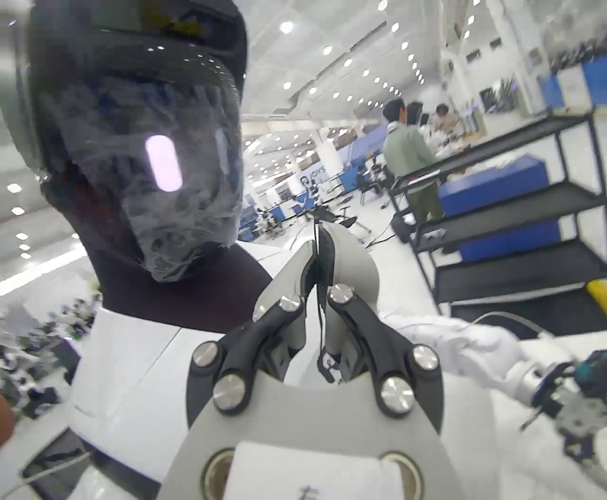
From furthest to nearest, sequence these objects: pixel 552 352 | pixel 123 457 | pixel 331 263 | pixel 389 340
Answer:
pixel 552 352, pixel 123 457, pixel 331 263, pixel 389 340

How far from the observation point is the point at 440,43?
16.467 feet

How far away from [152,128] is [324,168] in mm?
5892

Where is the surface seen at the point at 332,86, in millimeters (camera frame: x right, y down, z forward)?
(508, -3839, 5562)

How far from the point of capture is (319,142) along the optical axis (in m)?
5.762

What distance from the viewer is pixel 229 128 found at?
0.575ft

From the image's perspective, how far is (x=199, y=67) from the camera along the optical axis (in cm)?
14.1

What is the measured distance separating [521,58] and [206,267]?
6.799 metres

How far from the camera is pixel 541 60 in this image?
13.038 ft

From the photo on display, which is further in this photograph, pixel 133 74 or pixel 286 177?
pixel 286 177

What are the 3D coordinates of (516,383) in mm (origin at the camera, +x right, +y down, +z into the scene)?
(331, 233, 351)

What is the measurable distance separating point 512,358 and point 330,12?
5199 millimetres

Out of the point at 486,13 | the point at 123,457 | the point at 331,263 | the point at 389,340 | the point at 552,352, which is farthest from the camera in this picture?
the point at 486,13

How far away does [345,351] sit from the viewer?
0.280 feet

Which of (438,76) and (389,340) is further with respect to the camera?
(438,76)

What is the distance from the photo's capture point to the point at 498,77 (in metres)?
4.728

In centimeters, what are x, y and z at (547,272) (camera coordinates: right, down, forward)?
(120.8, 16.1, 112.7)

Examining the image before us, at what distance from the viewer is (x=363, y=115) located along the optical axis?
601.7 centimetres

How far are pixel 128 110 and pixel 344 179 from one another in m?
5.589

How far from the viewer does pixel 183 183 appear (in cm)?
15.5

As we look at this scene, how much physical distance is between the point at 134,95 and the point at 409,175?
147.6 centimetres

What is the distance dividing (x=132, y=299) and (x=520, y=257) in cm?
178.8

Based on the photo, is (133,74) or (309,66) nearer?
(133,74)
